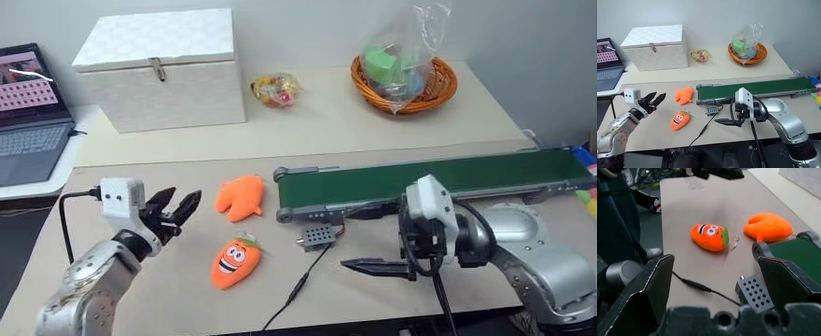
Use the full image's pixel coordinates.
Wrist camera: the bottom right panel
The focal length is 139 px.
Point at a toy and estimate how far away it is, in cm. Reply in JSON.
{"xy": [709, 236], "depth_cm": 29.2}
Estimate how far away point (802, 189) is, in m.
0.504
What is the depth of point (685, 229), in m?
0.366
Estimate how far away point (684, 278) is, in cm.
27.0
